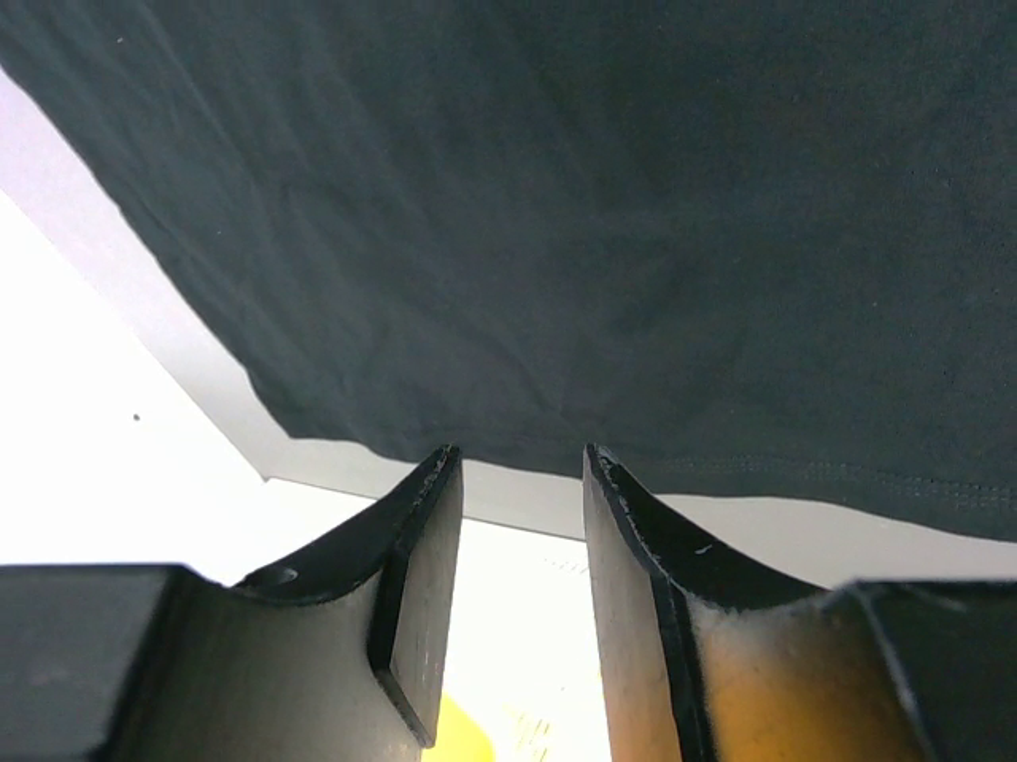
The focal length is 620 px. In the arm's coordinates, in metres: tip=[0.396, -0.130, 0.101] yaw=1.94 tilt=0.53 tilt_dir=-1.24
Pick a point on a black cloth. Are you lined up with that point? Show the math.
Black cloth: pixel (693, 237)
Going straight down, the gripper lands at: (647, 280)
Offset right in the image ≈ 0.010 m
Offset up in the image ≈ 0.019 m
Image right, in the arm's axes = (cos(yaw), sin(yaw)) = (cos(1.94), sin(1.94)) = (-0.361, 0.933)
Image up, in the arm's axes = (-sin(yaw), cos(yaw)) = (-0.933, -0.361)
Move = offset right × image right + offset up × image up = 0.010 × (-0.361, 0.933) + 0.019 × (-0.933, -0.361) = (-0.021, 0.002) m
Target = tip + move = (0.396, -0.130) + (-0.021, 0.002) = (0.375, -0.128) m
Length of the move = √((-0.021)² + 0.002²) = 0.021 m
Lined up (within 0.02 m)? 0.021 ≥ 0.02, so no
